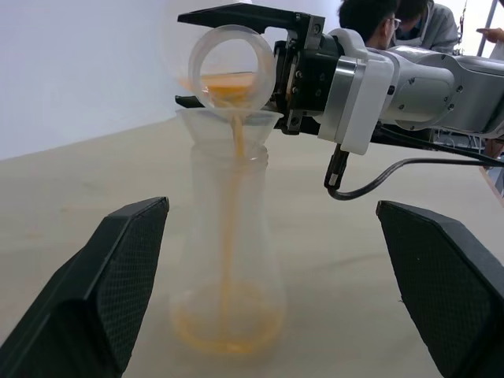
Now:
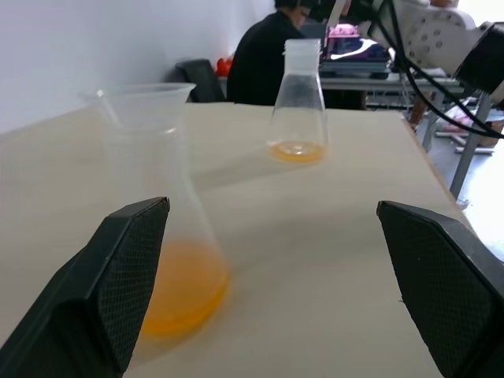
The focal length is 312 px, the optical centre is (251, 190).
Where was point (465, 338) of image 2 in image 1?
on the gripper
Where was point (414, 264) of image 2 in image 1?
on the gripper
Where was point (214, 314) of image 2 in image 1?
[262, 346]
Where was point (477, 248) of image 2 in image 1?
on the gripper
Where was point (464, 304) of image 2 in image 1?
on the gripper
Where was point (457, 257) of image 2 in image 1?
on the gripper
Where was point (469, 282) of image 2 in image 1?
on the gripper
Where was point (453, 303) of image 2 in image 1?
on the gripper
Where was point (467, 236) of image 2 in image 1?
on the gripper
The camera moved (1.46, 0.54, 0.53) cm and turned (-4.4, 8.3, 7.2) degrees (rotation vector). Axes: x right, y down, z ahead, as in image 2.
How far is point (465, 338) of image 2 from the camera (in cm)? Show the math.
Match in image 1: it moves with the camera, so can't triangulate
Depth: about 6.0 cm
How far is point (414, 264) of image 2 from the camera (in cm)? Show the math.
Match in image 1: it moves with the camera, so can't triangulate
Depth: about 7.8 cm
